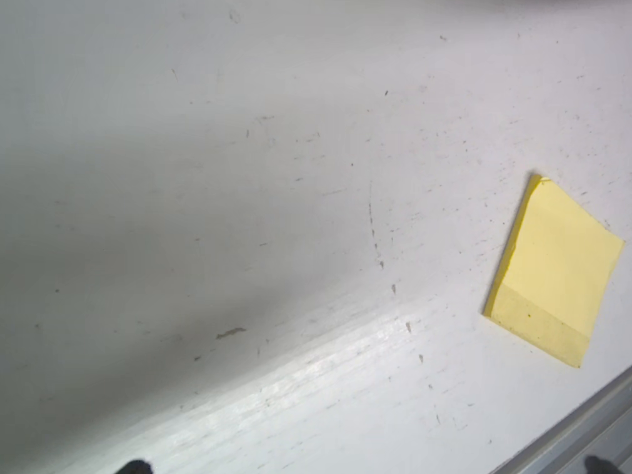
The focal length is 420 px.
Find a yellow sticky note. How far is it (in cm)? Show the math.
Position in the image: (562, 250)
Endpoints: (530, 342), (579, 205)
Size in pixels = sqrt((579 - 530)^2 + (342 - 205)^2) = 145 px
Physical size ≈ 7.9 cm
Depth = focal length * physical size / size in pixels = 420 * 7.9 / 145 = 22.9 cm
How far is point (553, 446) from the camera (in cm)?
24.0
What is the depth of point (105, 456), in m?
0.138
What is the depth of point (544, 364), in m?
0.236
